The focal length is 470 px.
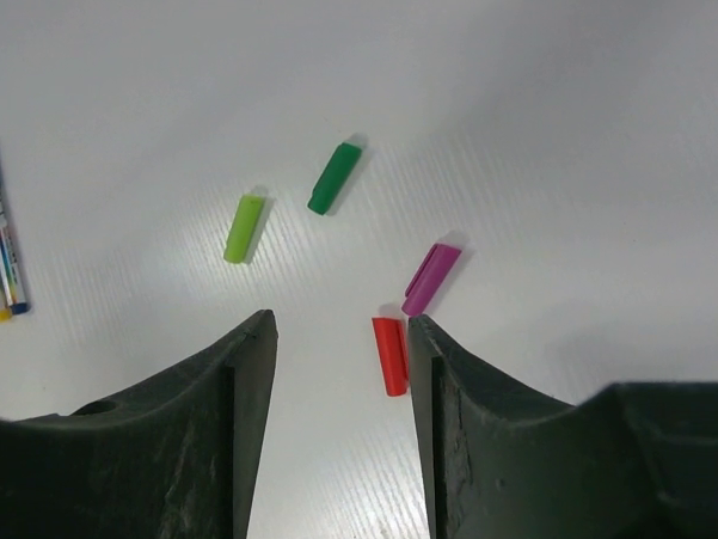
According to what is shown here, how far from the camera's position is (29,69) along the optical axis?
1.121 ft

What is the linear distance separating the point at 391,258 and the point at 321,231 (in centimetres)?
4.3

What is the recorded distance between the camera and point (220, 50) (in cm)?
28.4

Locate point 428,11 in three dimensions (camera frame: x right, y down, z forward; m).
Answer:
(0.036, -0.134, 0.241)

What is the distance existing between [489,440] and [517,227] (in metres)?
0.182

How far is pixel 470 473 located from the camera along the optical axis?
0.237 feet

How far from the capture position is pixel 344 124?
0.848ft

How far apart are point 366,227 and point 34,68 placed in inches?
11.22

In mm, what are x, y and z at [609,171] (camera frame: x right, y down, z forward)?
(116, -45, 215)

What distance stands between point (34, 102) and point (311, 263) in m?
0.254

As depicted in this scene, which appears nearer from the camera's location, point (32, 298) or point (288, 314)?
point (288, 314)

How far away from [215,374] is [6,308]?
13.96 inches

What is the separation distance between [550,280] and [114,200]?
0.278m

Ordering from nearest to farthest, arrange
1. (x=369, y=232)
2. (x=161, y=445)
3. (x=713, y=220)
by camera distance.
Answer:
(x=161, y=445) < (x=713, y=220) < (x=369, y=232)

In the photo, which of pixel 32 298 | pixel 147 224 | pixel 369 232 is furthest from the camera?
pixel 32 298

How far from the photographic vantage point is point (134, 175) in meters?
0.309

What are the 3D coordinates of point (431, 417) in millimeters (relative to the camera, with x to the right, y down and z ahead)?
(16, 32, 101)

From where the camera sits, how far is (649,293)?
0.691ft

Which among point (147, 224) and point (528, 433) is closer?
point (528, 433)

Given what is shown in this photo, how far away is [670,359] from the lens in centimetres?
20.8

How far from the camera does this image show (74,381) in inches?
13.08

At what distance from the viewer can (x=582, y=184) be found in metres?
0.219
